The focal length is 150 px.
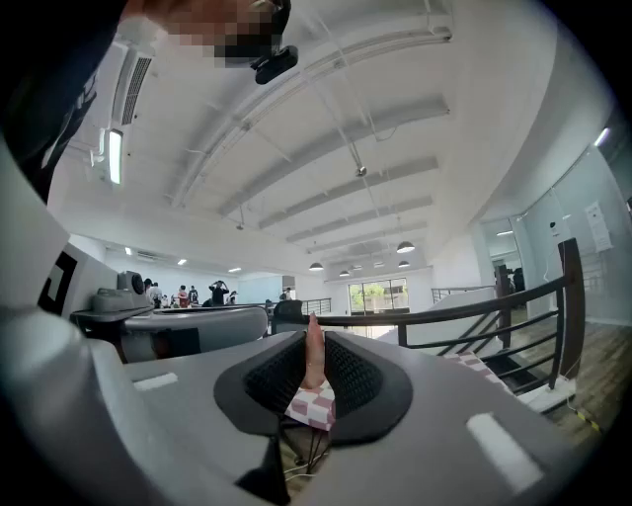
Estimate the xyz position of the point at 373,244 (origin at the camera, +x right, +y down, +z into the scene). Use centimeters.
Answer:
(245.9, -48.9, 603.0)

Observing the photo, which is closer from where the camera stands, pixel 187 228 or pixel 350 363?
pixel 350 363

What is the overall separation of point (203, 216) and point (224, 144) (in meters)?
2.573

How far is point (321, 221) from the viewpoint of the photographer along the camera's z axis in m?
5.045

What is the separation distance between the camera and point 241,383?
4.8cm

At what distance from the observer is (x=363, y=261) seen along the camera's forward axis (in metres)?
6.440

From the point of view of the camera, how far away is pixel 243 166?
2.530 m

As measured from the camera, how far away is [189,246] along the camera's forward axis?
367.3 cm

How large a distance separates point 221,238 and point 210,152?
3.022 metres

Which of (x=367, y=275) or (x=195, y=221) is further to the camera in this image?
(x=367, y=275)

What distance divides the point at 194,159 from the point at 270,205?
2.249m

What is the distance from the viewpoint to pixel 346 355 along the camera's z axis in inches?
3.14

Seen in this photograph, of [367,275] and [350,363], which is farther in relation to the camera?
[367,275]

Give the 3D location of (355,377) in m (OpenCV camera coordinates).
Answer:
(0.023, 0.069, 0.070)

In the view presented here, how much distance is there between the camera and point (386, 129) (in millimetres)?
1770

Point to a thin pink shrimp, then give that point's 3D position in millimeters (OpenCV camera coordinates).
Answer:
[313, 359], at (-1, 77, 99)

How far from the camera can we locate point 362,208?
433.9 cm

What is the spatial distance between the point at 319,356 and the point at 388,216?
5.139m
